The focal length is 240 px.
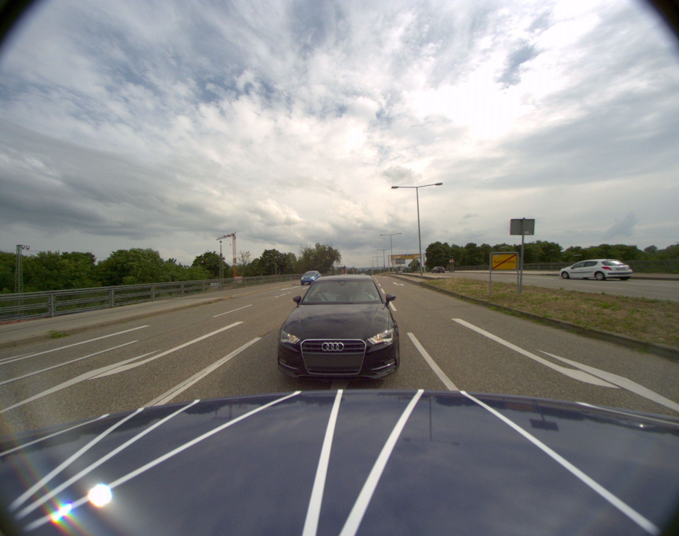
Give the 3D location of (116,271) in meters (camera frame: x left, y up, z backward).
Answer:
(60.50, -0.31, -64.45)

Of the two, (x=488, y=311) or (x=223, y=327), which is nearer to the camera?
(x=223, y=327)

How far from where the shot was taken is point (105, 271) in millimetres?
64453

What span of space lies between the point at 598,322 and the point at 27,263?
95.3m

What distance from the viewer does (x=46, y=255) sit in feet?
189

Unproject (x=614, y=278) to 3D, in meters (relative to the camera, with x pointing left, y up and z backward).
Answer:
(-17.73, -0.52, -15.46)

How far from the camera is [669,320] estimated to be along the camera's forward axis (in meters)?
5.17

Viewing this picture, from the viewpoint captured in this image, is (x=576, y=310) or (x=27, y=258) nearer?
(x=576, y=310)

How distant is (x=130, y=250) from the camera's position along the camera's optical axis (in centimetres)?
6608

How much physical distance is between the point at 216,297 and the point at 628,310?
1864 centimetres

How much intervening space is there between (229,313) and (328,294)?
23.3 ft

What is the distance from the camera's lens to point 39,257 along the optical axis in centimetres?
5750

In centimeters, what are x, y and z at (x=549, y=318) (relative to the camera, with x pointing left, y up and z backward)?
(-549, -126, -628)

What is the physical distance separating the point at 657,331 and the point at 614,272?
15736 mm

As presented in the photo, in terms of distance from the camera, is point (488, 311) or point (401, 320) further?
point (488, 311)

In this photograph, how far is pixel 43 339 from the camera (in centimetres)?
668

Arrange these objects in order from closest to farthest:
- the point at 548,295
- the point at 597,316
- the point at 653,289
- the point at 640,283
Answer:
1. the point at 597,316
2. the point at 548,295
3. the point at 653,289
4. the point at 640,283

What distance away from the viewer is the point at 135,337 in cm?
696

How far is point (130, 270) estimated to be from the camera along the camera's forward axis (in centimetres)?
6503

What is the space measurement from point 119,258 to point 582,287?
93.2 metres

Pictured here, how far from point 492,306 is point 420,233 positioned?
63.2 feet

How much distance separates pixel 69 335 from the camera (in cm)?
722

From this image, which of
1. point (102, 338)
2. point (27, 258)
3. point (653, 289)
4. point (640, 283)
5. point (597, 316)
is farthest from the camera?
point (27, 258)
